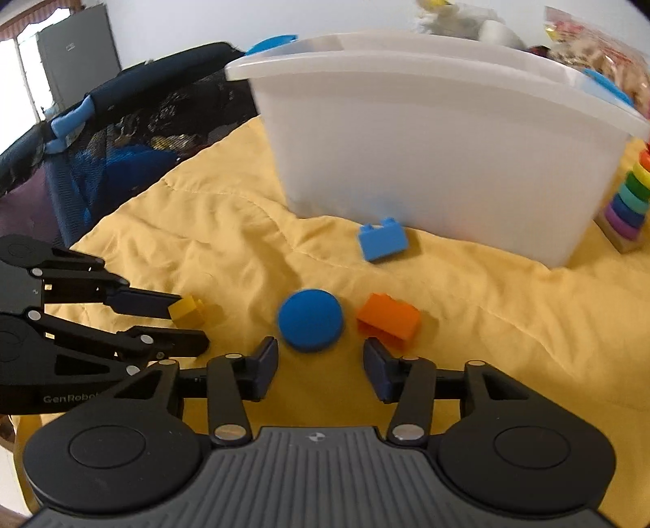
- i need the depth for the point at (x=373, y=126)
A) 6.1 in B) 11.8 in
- A
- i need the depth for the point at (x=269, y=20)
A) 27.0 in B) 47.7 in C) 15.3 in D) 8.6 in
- A
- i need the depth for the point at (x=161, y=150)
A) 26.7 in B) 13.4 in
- A
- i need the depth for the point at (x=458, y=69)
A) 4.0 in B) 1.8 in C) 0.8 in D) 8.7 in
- A
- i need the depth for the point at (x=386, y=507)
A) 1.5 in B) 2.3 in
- A
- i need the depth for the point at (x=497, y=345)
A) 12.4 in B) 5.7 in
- B
